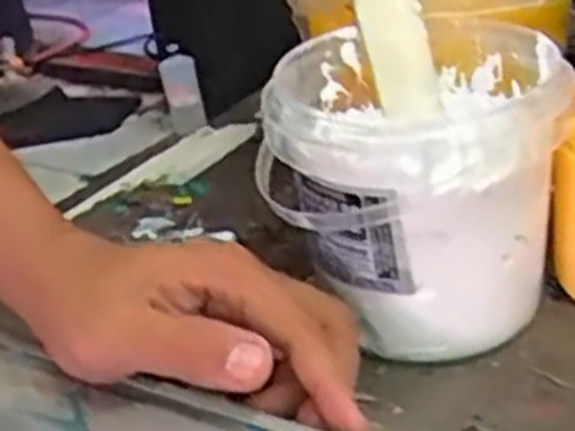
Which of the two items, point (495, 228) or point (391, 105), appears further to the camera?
point (391, 105)

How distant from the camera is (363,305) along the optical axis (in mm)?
393

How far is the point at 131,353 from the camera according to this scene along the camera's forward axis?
0.351 meters

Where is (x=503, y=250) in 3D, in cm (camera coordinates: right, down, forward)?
(8.7, 1.4, 37.4)

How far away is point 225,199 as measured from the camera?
55.9 cm

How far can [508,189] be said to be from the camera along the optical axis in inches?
14.10

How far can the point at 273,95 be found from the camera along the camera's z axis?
38.0cm

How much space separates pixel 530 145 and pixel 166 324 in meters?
0.156

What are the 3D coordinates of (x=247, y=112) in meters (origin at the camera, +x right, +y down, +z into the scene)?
(-0.027, -0.070, 0.654)

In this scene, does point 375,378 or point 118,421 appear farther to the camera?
point 375,378

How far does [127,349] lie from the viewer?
353 mm

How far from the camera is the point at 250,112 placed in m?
0.652

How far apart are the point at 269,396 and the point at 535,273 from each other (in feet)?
0.413

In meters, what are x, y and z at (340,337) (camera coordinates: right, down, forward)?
(0.021, 0.048, 0.365)

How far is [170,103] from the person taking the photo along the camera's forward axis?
248.0 centimetres

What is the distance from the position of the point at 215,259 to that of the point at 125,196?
0.721 feet

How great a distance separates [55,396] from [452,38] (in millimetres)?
235

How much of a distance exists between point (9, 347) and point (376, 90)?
0.196m

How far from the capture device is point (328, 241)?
0.386m

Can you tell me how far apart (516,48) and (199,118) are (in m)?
2.044
